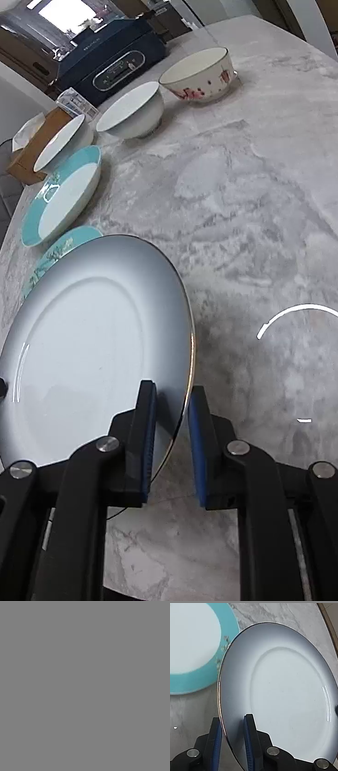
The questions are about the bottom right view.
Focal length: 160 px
### So how far is the grey-rimmed plate seen at [280, 690] from the teal floral plate seen at [170, 638]?
15.8 cm

### Please report the distance between the lens and the point at [283, 669].
17.7 cm

### Which is farther away in this picture, the point at [270, 735] or the teal floral plate seen at [170, 638]?
The teal floral plate seen at [170, 638]

### What's the spatial distance between the point at [174, 736] and the point at [283, 669]?
15.0 cm

### checking depth order, the point at [314, 610] or the point at [178, 667] nearer the camera?
The point at [178, 667]

### Identify whichever of the point at [192, 608] and the point at [174, 736] lies farther from the camera.
The point at [192, 608]

